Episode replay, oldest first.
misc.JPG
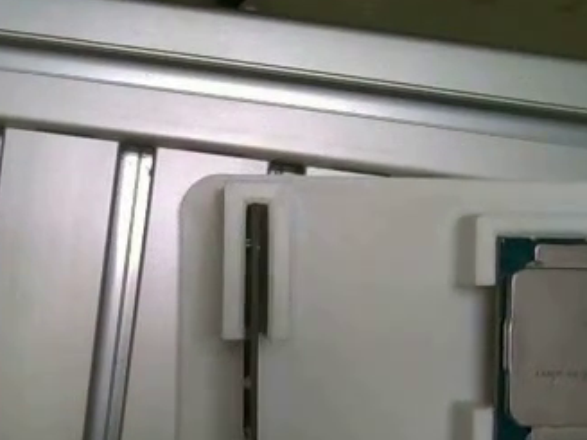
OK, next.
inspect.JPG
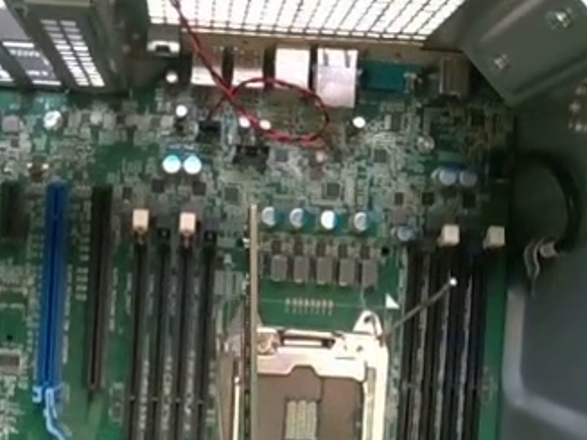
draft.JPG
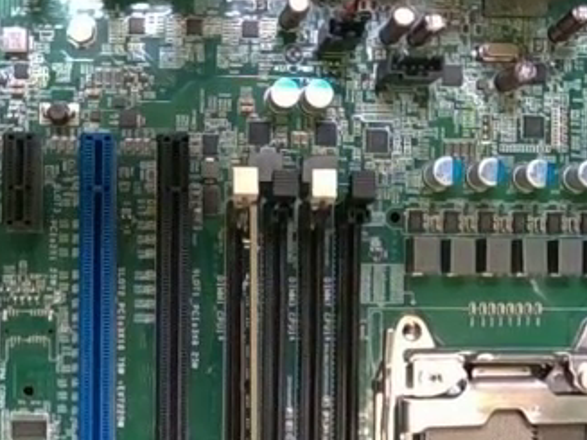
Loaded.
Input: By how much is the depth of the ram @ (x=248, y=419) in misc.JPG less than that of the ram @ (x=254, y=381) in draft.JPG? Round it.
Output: 0.03 metres
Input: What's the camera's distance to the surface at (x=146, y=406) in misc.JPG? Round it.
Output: 0.18 metres
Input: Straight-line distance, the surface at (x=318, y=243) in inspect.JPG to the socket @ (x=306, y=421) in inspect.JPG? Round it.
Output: 0.08 metres
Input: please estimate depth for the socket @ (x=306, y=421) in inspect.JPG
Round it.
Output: 0.32 metres
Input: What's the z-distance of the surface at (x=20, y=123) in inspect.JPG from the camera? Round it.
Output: 0.31 metres
